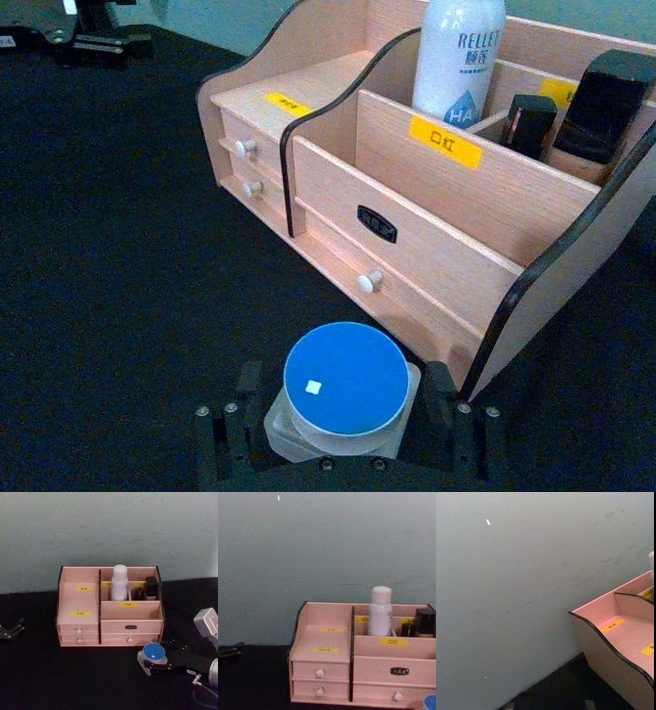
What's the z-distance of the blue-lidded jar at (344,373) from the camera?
Approximately 170 mm
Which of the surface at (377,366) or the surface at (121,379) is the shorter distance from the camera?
The surface at (377,366)
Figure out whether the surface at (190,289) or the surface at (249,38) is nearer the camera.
The surface at (190,289)
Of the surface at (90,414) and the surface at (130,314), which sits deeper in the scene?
The surface at (130,314)
